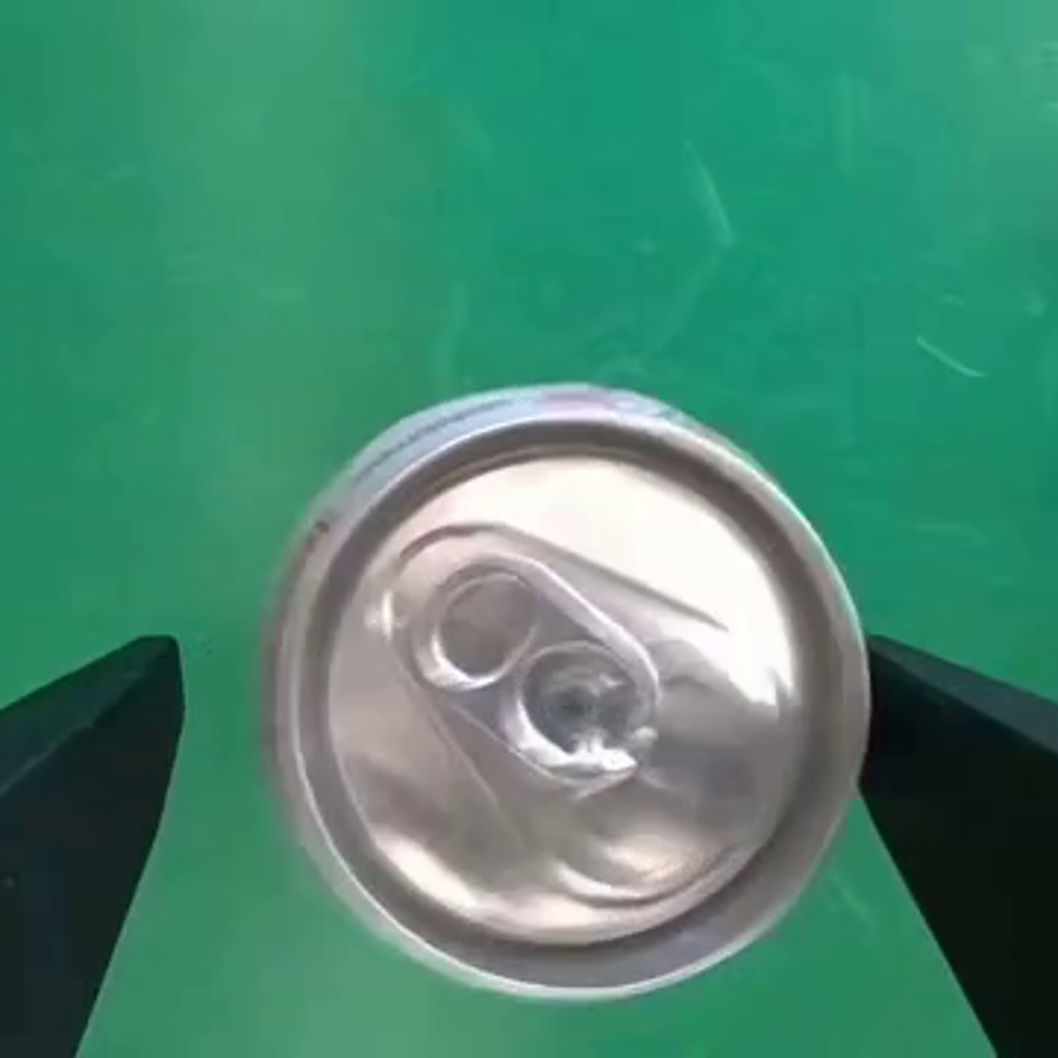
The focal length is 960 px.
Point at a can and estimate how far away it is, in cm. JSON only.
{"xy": [568, 703], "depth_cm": 9.7}
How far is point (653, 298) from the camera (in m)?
0.216
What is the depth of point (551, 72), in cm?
21.6
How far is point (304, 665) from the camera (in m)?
0.097
